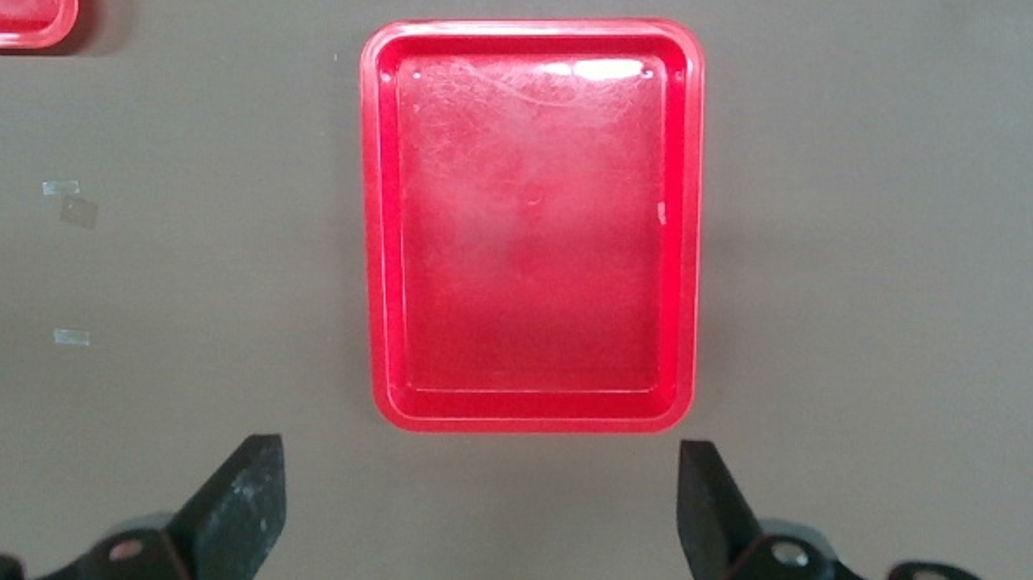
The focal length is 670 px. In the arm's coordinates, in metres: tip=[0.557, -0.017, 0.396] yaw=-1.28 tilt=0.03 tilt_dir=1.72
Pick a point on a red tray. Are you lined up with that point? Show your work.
Red tray: pixel (528, 242)
Spot straight below the gripper: (528, 227)
Gap right in the picture ≈ 0.000 m
Gap up in the picture ≈ -0.014 m
Picture right, in the arm's axes = (cos(yaw), sin(yaw)) = (cos(-1.28), sin(-1.28)) = (0.287, -0.958)
Picture up, in the arm's axes = (-sin(yaw), cos(yaw)) = (0.958, 0.287)
Move = gap right × picture right + gap up × picture up = 0.000 × (0.287, -0.958) + (-0.014) × (0.958, 0.287) = (-0.013, -0.004) m
New position = tip + move = (0.557, -0.017) + (-0.013, -0.004) = (0.544, -0.021) m
Length of the move = √((-0.013)² + (-0.004)²) = 0.014 m
Lined up (within 0.02 m)? 0.014 < 0.02, so yes
